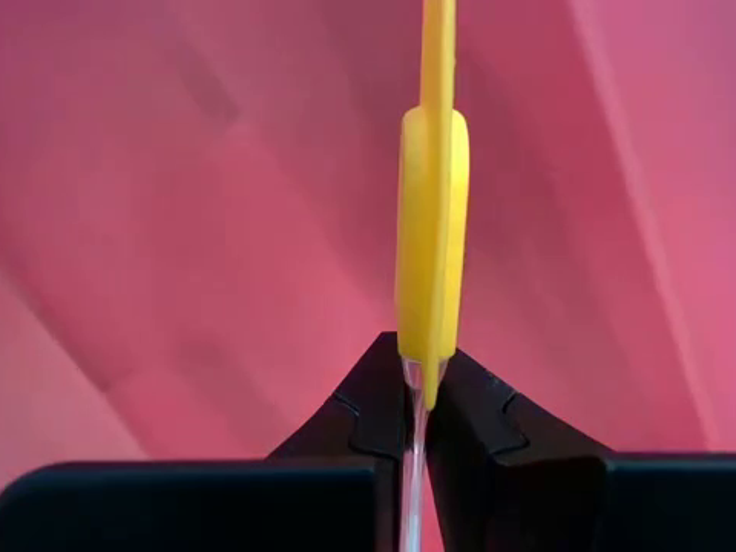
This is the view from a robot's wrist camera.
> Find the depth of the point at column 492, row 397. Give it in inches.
2.9 in, roughly.
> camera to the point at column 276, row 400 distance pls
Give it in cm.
Roughly 15.5 cm from the viewpoint.
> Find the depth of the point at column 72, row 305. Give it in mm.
Its depth is about 146 mm.
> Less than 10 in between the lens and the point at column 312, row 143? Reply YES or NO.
YES
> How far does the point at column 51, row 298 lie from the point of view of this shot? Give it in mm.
Around 145 mm.
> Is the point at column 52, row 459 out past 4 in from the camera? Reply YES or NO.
YES
